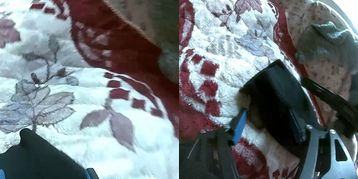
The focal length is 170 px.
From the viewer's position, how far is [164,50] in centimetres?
28.0

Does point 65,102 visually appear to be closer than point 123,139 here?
No

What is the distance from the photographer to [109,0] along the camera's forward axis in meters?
0.38

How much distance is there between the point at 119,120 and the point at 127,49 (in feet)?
0.54

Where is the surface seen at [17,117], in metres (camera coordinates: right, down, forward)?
(-0.101, 0.038, 0.228)

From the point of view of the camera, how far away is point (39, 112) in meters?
0.23

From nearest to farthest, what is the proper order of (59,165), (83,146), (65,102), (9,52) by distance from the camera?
(59,165) → (83,146) → (65,102) → (9,52)

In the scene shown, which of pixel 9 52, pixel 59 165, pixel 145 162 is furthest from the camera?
pixel 9 52

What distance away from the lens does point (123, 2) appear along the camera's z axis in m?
0.36

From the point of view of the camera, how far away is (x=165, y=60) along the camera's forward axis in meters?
0.27

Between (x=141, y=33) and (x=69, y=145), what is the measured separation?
0.27 m

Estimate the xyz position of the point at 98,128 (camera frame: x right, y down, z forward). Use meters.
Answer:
(0.011, 0.046, 0.206)

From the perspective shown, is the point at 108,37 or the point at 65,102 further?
the point at 108,37

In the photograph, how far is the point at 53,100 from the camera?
25.4cm

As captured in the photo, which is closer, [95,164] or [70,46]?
[95,164]

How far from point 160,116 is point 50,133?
0.15m

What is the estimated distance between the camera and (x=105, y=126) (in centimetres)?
20.8

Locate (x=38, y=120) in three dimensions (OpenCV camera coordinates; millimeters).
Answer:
(-66, 41, 217)

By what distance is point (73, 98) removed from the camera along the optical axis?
255mm

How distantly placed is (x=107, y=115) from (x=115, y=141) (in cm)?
4.2

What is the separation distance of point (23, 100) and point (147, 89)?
0.20 metres

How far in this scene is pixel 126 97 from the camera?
9.87 inches

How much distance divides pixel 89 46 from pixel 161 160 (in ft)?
0.78
